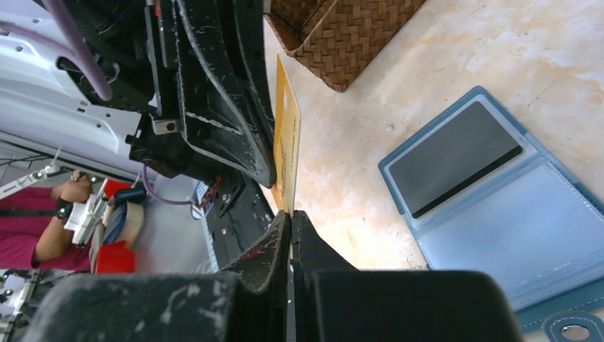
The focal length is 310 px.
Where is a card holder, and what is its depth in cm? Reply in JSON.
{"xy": [512, 227], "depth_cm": 18.4}
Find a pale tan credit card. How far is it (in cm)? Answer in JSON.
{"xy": [285, 147], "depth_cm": 14.7}
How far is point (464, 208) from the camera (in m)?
0.208
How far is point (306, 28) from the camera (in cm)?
46.6
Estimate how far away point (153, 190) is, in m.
0.787
